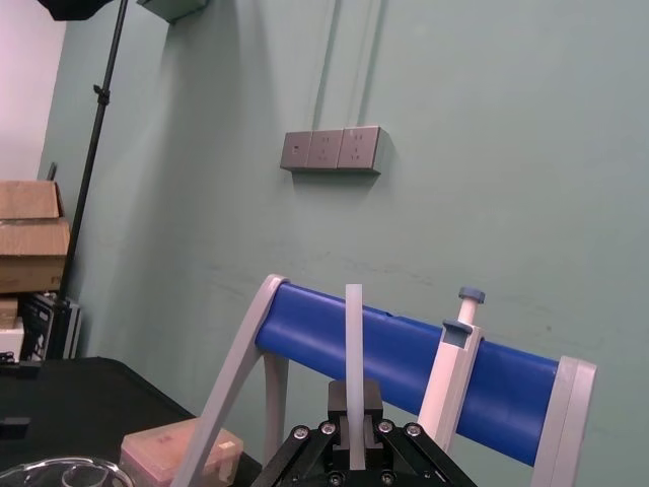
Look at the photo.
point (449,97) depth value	29 inches
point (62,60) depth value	89 inches
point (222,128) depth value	47 inches
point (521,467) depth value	23 inches
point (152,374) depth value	49 inches
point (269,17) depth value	44 inches
